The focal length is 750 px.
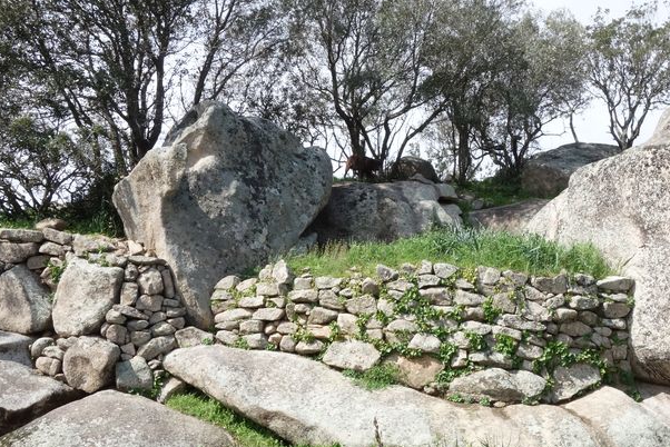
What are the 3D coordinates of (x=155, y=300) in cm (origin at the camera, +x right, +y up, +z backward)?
(-288, -126, -1245)

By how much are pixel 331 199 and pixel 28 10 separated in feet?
23.3

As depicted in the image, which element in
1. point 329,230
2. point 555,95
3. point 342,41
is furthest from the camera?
point 555,95

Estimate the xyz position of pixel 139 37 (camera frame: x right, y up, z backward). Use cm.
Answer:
(-414, 397, -1665)

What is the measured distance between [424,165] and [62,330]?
41.8 feet

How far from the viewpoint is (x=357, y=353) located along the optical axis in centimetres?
1126

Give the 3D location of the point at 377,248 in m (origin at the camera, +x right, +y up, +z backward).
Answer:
(0.75, -0.43, -12.91)

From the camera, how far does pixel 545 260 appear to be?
469 inches

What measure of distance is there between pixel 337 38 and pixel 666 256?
39.2 ft

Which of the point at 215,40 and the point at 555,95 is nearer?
the point at 215,40

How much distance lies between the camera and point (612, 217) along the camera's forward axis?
12349 mm

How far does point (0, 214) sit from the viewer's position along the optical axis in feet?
47.7

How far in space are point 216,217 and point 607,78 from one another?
18.0 metres

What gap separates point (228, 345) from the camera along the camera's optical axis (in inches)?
475

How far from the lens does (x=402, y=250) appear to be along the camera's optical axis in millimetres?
12565

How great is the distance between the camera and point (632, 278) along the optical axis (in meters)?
11.7

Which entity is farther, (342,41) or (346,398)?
(342,41)

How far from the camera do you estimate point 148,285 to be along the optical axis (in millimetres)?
12441

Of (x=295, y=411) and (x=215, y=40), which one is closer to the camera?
(x=295, y=411)

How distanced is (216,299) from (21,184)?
4.78 metres

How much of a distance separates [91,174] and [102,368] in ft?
16.0

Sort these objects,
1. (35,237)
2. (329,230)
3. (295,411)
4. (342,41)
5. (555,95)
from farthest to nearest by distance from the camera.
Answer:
(555,95) > (342,41) > (329,230) > (35,237) > (295,411)

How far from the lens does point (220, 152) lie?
44.7ft
